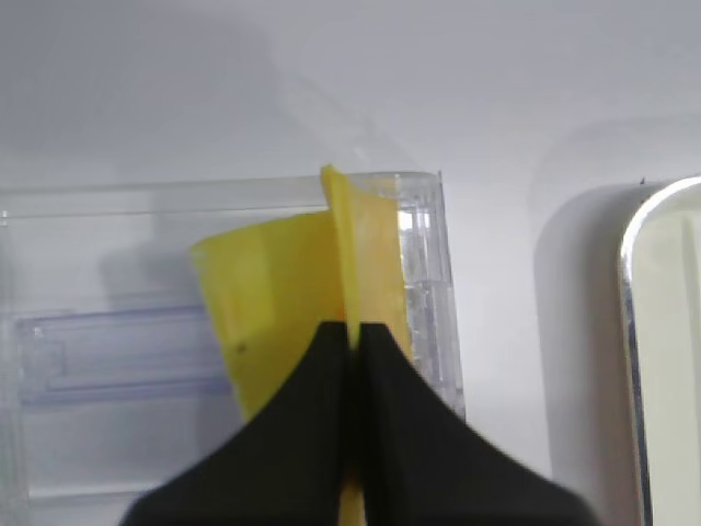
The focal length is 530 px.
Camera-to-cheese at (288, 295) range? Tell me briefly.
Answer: Maybe 12.6 centimetres.
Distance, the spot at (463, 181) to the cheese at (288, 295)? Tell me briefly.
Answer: About 10.0 centimetres apart.
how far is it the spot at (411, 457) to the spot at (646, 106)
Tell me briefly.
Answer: Roughly 17.8 centimetres in a straight line.
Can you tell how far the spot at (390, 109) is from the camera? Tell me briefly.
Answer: Approximately 20.3 centimetres.
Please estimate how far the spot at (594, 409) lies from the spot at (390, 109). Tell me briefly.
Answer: Around 13.4 centimetres.
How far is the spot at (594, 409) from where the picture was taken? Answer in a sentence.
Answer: The depth is 19.7 centimetres.
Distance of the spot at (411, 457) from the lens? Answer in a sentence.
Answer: Its depth is about 6.7 centimetres.
